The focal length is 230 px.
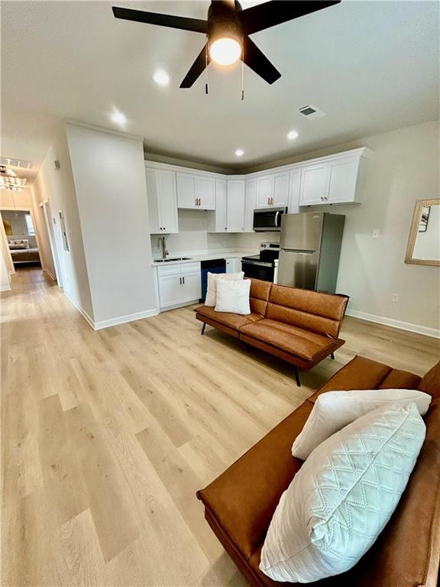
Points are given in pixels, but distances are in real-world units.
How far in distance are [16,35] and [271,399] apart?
3.39 metres

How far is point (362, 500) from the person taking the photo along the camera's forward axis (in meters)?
0.57

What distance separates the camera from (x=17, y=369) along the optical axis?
2.54m

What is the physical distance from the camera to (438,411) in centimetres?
94

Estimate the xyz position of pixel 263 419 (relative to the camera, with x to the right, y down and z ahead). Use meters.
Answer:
(0.35, 1.02, 1.88)

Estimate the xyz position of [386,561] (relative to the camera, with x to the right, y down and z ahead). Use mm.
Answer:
(390, 625, 544)

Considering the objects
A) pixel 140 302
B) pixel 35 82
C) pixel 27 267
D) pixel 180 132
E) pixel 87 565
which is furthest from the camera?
pixel 27 267

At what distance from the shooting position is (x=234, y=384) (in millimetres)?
2291

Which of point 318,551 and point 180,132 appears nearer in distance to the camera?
point 318,551

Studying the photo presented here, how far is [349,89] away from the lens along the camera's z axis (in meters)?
2.29

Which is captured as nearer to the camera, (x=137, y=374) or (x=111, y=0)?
(x=111, y=0)

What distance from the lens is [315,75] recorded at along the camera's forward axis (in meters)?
2.08

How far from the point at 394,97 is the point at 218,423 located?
3636 mm

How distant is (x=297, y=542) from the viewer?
59cm

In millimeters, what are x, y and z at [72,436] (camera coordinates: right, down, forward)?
(-1104, 1070, 1750)

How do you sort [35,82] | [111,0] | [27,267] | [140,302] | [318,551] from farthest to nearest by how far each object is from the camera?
1. [27,267]
2. [140,302]
3. [35,82]
4. [111,0]
5. [318,551]

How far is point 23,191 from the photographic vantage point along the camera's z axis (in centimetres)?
779

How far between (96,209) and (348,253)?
401cm

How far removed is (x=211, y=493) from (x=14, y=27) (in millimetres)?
3024

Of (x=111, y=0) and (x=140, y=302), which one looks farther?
(x=140, y=302)

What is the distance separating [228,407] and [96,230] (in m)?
2.89

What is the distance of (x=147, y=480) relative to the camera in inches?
57.1

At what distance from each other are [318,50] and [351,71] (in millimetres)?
445
